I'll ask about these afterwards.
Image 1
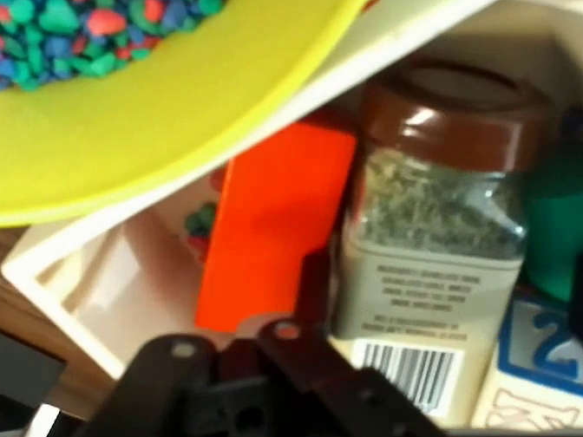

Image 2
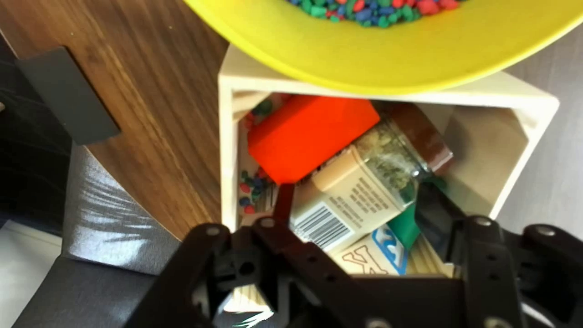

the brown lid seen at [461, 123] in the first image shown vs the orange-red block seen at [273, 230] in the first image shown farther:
The orange-red block
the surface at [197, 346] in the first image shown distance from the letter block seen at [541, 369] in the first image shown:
89 mm
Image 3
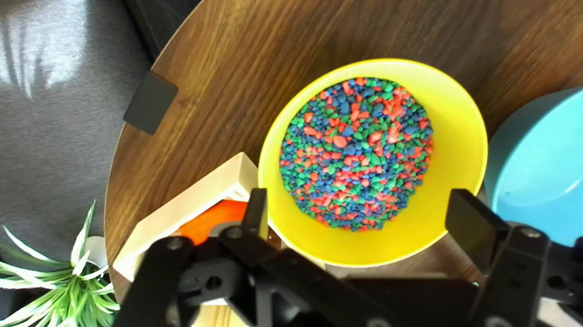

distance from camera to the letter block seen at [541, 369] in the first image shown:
154 mm
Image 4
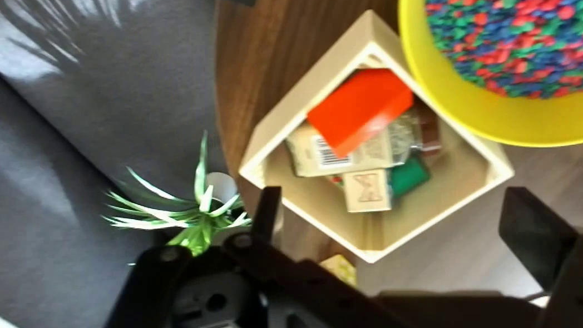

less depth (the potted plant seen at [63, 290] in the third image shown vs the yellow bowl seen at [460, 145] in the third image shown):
The yellow bowl
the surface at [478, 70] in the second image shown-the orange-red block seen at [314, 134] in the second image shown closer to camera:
The surface at [478, 70] in the second image shown
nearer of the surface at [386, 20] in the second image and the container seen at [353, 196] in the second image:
The surface at [386, 20] in the second image
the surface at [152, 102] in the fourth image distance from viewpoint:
1097 mm
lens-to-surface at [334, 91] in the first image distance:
114 mm
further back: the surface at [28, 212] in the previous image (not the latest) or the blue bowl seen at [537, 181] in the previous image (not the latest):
The surface at [28, 212] in the previous image (not the latest)
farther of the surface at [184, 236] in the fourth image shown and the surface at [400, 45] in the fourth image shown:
The surface at [184, 236] in the fourth image shown
